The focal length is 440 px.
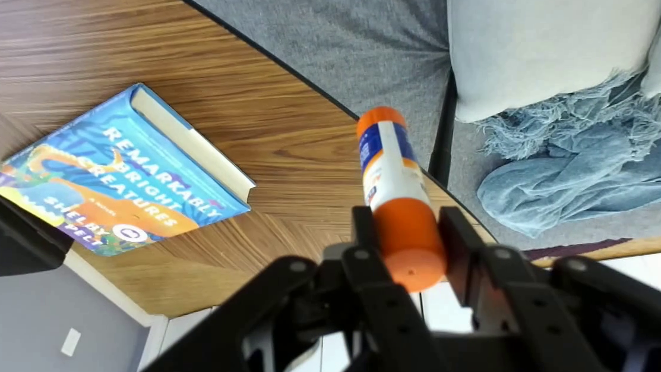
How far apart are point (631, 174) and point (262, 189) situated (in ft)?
3.297

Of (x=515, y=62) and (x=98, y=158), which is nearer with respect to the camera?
(x=98, y=158)

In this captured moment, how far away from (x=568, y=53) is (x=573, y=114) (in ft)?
0.805

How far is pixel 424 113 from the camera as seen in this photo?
3.356ft

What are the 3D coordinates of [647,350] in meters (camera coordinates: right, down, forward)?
(0.074, 0.038, 0.101)

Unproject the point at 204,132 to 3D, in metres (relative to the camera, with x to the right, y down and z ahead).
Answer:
(-0.124, -0.052, 0.426)

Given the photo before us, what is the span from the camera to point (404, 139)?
0.698 feet

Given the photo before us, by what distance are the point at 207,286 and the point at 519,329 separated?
2964mm

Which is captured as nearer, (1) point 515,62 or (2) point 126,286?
(1) point 515,62

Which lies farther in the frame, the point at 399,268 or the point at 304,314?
the point at 399,268

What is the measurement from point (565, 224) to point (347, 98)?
0.801 m

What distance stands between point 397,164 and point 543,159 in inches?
38.26

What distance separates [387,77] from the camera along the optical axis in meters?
0.951

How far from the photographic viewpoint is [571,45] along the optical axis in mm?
679

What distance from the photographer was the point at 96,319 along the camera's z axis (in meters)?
2.837

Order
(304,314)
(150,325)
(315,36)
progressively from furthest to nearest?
(150,325) > (315,36) > (304,314)

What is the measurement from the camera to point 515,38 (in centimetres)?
67.2

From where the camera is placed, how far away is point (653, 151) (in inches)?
41.65

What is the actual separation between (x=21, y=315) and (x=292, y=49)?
7.789ft

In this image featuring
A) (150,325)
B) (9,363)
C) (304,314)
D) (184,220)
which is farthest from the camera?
(150,325)

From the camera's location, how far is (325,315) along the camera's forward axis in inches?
4.72

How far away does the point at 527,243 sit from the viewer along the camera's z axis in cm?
138.5

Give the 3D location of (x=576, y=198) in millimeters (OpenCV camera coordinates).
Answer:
(650, 32, 1155)
